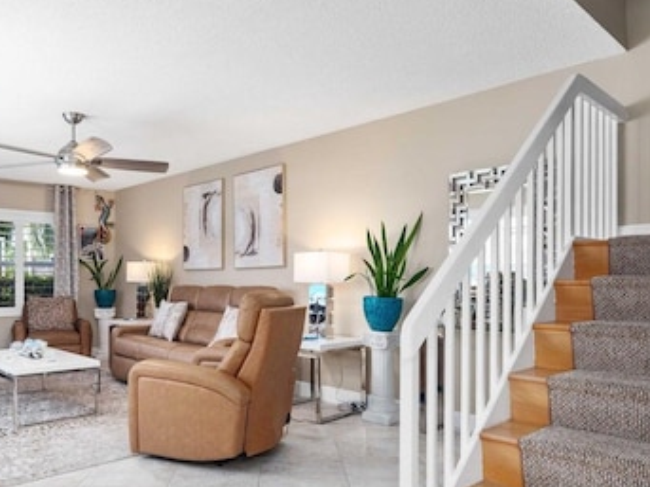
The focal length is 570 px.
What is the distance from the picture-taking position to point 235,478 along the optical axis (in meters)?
2.98

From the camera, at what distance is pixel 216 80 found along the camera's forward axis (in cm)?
366

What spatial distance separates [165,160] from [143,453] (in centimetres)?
335

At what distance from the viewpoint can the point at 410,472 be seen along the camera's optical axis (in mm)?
1780

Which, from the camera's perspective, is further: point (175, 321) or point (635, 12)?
point (175, 321)

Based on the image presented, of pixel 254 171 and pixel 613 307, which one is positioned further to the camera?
pixel 254 171

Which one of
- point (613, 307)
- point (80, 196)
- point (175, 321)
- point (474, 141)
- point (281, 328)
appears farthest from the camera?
point (80, 196)

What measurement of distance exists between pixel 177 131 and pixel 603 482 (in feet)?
13.1

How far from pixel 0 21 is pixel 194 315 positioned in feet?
11.7

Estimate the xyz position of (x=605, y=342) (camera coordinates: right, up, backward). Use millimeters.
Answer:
(1051, -384, -2330)

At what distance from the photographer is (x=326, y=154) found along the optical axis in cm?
512

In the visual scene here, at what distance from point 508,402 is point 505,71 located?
7.49ft

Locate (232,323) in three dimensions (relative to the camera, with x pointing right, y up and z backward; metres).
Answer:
(-0.85, -0.72, -5.03)

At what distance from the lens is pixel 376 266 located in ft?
14.3

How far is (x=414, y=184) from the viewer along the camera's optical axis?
449cm

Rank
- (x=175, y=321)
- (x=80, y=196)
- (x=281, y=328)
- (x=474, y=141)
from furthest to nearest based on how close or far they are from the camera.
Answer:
(x=80, y=196), (x=175, y=321), (x=474, y=141), (x=281, y=328)

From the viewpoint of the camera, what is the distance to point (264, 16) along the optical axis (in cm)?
282

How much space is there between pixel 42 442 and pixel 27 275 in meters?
4.05

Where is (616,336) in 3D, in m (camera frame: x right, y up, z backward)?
(1.09, -0.36, -2.32)

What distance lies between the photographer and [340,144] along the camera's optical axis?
16.5 ft

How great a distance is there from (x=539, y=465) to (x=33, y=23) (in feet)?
9.66

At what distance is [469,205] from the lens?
13.6 ft

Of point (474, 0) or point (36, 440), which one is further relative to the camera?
point (36, 440)
